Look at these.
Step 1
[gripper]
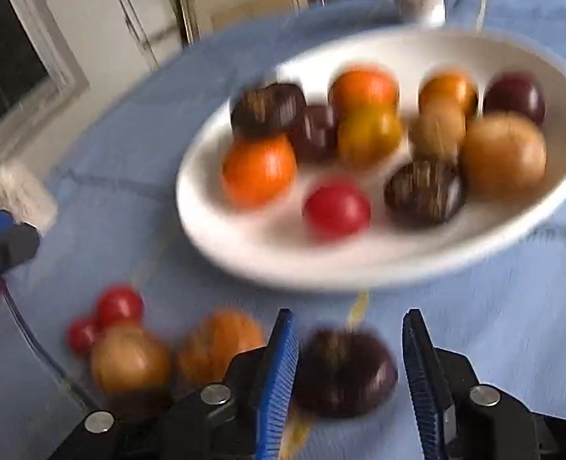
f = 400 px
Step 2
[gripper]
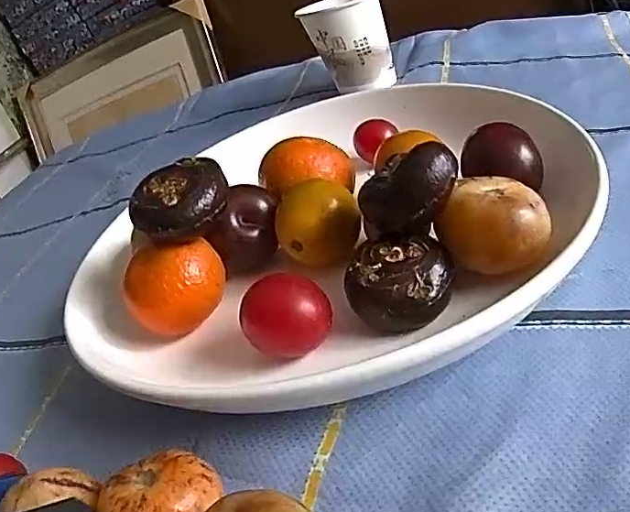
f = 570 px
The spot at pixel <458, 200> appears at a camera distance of 203 millimetres.
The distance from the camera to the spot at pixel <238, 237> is 251 millimetres.
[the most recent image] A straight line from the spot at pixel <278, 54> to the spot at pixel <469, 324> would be 1290 millimetres long.
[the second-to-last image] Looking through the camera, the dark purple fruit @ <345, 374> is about 137 millimetres away.
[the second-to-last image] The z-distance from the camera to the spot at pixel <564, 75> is 179 millimetres.
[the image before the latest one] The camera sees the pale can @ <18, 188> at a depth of 351 millimetres.
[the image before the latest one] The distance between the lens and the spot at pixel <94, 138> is 516 millimetres.
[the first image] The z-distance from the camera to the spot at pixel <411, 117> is 254 millimetres.
